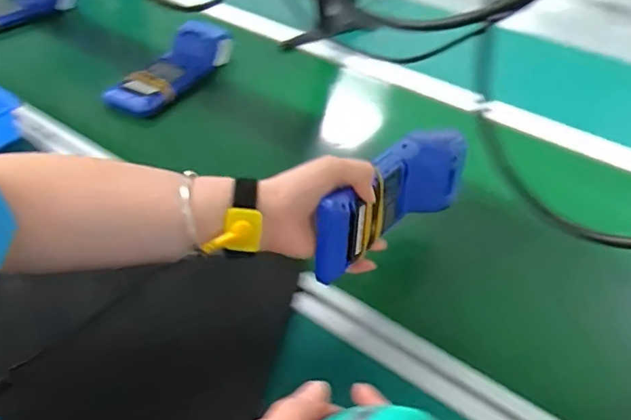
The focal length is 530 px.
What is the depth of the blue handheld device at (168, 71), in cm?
79.4
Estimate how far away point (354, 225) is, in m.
0.460
